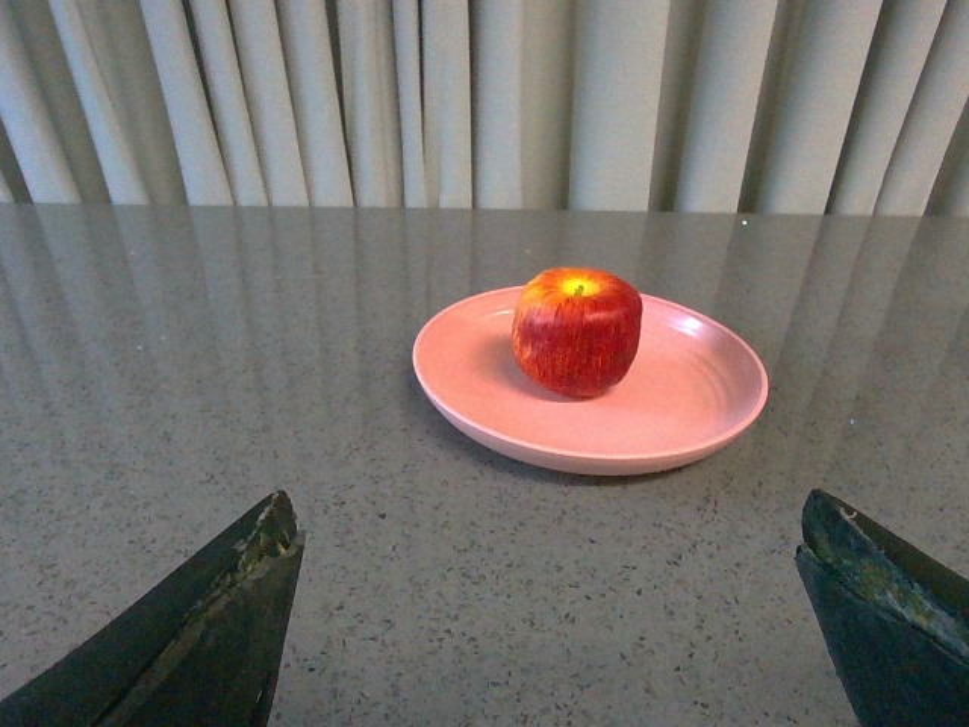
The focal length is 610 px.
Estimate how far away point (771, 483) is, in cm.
29.2
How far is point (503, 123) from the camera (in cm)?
67.2
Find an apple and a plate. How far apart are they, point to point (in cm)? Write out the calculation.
Apple: at (576, 332), depth ≈ 30.7 cm
Plate: at (697, 411), depth ≈ 33.3 cm
Offset in the image plane ≈ 8.2 cm
Depth offset = 33.3 - 30.7 = 2.6 cm
Straight-line distance = √(offset in the image plane² + depth offset²) = √(8.2² + 2.6²) = 8.6 cm
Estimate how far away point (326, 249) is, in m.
0.588
